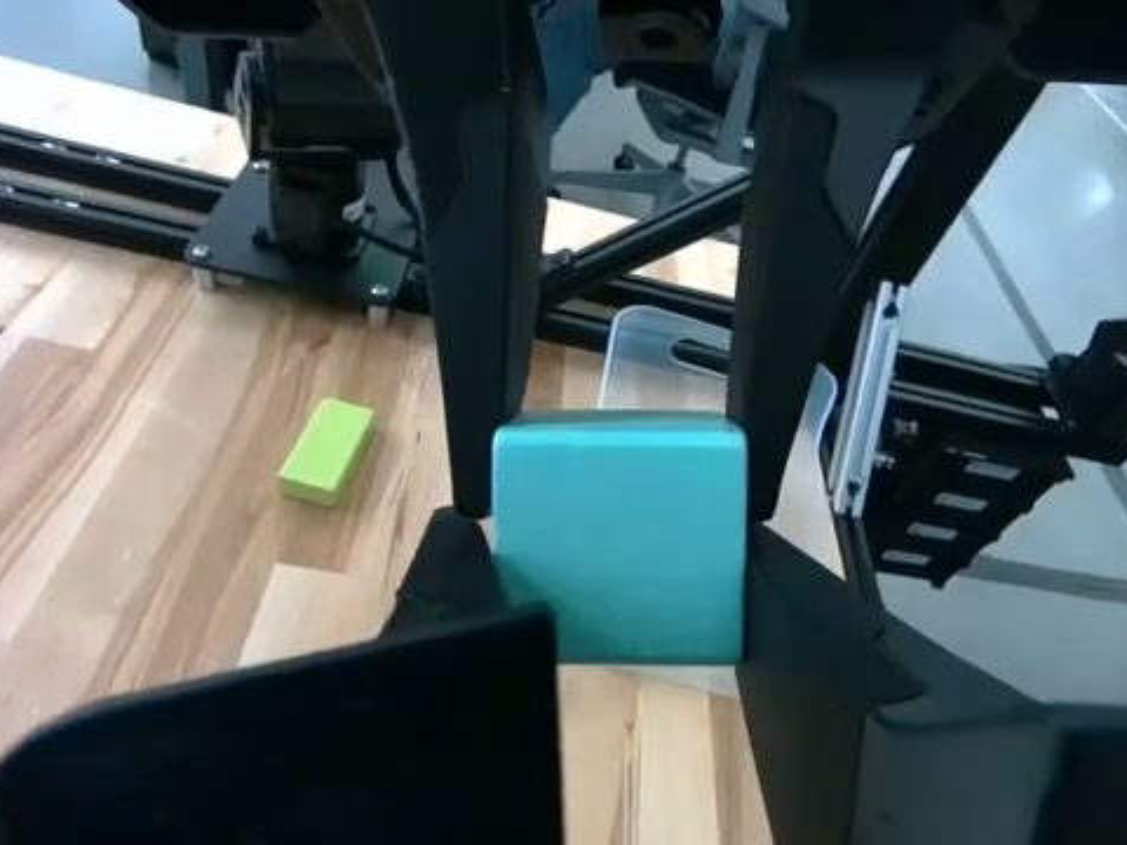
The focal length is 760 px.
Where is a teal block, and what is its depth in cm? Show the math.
Location: (618, 482)
Edges: (496, 537), (745, 537)
Apparent span = 745 - 496 = 249 px
True span ~ 3.0 cm
Distance from the camera = focal length * true span / apparent span = 760 * 3.0 / 249 = 9.2 cm
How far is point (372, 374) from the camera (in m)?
0.47
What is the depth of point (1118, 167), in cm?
382.3
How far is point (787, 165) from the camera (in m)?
0.09
